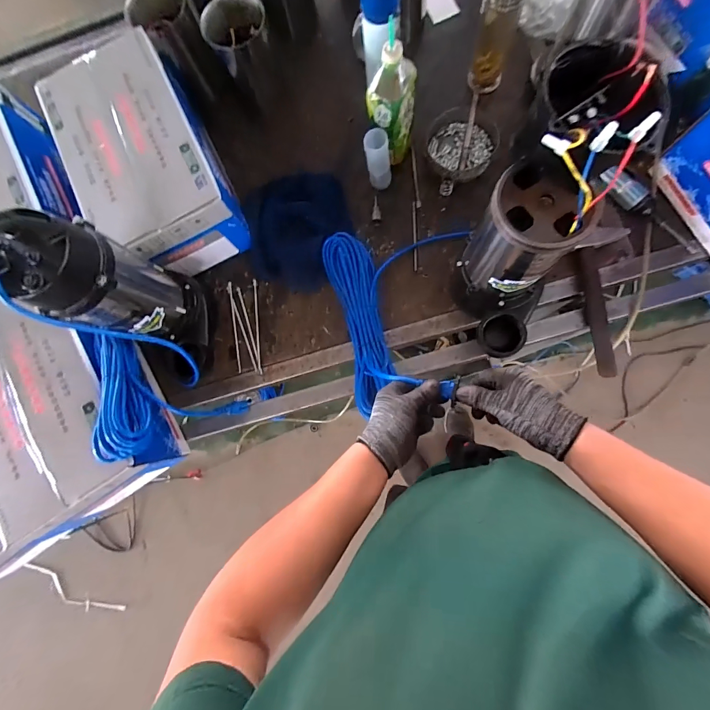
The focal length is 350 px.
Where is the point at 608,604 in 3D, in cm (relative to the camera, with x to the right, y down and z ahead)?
(17.2, 16.9, 23.8)

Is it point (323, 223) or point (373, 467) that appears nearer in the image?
point (373, 467)

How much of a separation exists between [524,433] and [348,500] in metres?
0.23

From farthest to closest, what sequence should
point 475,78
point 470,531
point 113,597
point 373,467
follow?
point 113,597
point 475,78
point 373,467
point 470,531

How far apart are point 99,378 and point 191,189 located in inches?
13.55

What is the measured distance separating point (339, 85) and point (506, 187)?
0.59m

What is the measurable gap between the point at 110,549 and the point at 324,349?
1429mm

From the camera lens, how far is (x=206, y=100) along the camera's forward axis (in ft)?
2.74

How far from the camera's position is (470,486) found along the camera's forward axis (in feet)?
1.21

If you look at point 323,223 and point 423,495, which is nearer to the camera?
point 423,495

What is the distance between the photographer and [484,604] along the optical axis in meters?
0.24

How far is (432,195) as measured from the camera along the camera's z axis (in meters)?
0.74

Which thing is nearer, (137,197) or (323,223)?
(137,197)

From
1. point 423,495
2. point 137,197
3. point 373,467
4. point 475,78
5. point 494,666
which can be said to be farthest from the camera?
point 475,78

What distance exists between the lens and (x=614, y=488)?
367mm

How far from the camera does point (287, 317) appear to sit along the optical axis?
728 millimetres

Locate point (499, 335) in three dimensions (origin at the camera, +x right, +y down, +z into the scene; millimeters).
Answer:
(267, -36, 647)

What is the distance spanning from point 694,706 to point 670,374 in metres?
1.56

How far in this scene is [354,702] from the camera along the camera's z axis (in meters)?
0.20

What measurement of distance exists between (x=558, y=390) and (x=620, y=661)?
1291mm

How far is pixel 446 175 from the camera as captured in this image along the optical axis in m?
0.71

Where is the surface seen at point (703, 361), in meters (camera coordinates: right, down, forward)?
(1.579, 0.030, 1.595)

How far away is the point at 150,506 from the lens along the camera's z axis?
4.763ft
